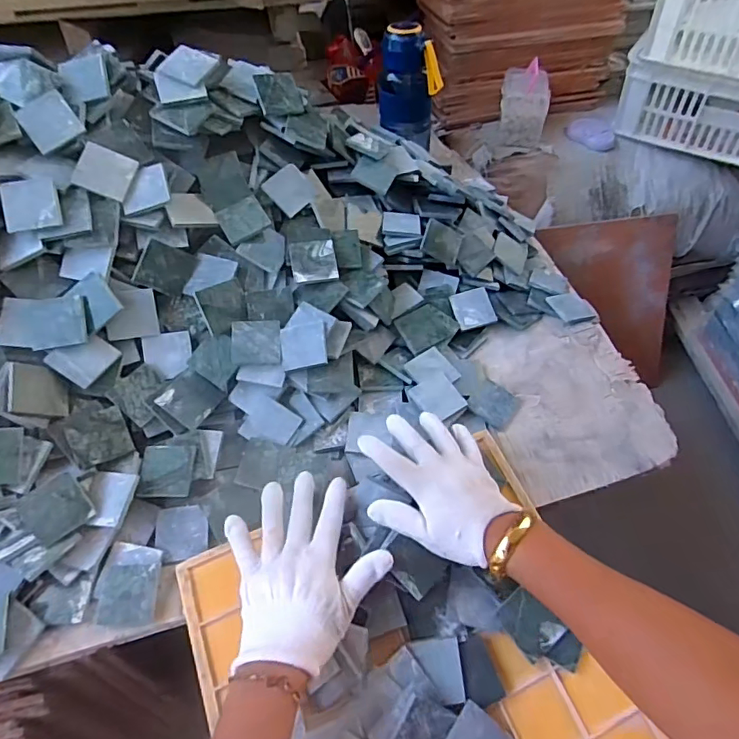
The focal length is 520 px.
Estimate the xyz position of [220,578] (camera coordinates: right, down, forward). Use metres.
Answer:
(-0.139, 0.197, 0.504)

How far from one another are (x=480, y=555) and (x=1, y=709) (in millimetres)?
563

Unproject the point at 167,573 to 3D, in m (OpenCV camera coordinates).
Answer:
(-0.189, 0.193, 0.509)

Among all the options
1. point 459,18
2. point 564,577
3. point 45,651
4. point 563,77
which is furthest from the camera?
point 563,77

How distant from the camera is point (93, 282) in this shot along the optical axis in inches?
21.98

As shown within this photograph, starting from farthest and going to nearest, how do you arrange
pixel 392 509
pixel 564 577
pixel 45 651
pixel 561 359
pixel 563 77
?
pixel 563 77 → pixel 561 359 → pixel 45 651 → pixel 392 509 → pixel 564 577

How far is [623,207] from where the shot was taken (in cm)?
103.1

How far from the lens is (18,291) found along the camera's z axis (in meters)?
0.567

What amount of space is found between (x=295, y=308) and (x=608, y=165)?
2.600ft

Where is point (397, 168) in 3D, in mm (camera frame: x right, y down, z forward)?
(39, -265, 672)

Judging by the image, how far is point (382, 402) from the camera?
591 millimetres

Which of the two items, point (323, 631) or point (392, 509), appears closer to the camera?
point (323, 631)

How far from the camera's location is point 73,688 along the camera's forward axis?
64.0cm

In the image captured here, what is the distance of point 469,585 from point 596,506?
0.628 metres

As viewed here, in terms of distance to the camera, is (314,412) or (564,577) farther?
(314,412)

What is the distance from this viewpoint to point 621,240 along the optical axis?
102.8cm

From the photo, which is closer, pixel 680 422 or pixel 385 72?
pixel 385 72

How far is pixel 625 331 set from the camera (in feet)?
3.702

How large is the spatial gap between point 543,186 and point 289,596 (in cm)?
89.1

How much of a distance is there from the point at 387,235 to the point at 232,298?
0.705ft

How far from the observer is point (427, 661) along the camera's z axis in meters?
0.433

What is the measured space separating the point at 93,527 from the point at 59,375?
15.8 centimetres

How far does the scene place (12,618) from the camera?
0.488 metres
